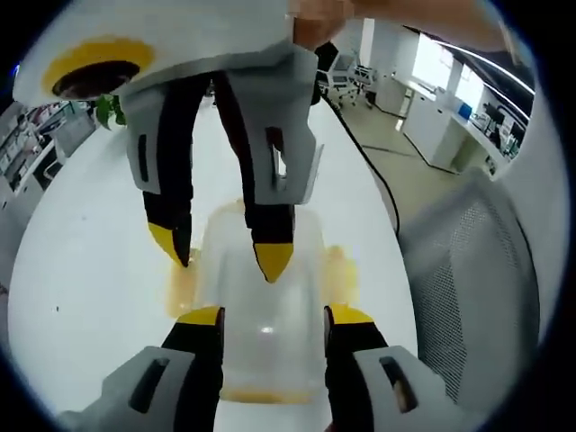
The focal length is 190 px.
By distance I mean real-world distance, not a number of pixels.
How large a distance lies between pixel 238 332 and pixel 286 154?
19.0 centimetres

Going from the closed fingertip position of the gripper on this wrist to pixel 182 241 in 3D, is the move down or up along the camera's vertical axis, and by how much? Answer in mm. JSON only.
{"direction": "up", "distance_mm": 36}

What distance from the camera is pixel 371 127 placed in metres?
2.271

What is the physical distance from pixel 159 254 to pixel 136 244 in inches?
2.20

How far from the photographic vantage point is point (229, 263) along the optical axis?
0.742 feet

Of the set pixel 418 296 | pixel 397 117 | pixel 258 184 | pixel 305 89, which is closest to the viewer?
pixel 305 89

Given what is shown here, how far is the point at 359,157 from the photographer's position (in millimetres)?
377

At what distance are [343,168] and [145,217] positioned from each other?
369 millimetres

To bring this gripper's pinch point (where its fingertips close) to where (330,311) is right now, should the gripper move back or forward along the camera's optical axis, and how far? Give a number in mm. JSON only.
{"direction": "back", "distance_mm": 28}

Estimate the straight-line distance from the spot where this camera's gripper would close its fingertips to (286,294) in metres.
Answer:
0.090

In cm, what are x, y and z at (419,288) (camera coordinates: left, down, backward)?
(-22.2, 11.4, -23.8)

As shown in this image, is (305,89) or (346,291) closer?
(305,89)

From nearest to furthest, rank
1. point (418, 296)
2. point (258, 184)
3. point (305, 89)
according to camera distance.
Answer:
1. point (305, 89)
2. point (258, 184)
3. point (418, 296)

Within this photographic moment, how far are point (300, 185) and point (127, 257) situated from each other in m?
0.291

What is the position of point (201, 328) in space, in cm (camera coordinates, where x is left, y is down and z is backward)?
(3.9, 5.2, -7.3)

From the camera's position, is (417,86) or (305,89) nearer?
(305,89)

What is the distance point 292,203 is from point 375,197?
27.8 centimetres

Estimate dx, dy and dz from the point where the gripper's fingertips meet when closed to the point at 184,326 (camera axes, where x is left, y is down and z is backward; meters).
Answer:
(0.046, 0.002, 0.051)

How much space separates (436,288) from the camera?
0.687ft

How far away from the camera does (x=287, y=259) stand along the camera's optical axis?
10.2 cm

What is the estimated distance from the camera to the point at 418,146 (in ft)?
6.699

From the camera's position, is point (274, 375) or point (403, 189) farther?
point (403, 189)

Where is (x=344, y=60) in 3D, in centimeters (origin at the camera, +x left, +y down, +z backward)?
(-82.8, -216.4, -184.8)

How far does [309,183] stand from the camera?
0.077 meters

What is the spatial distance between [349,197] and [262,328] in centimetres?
23.6

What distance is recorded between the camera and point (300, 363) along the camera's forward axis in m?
0.159

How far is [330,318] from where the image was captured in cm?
9.0
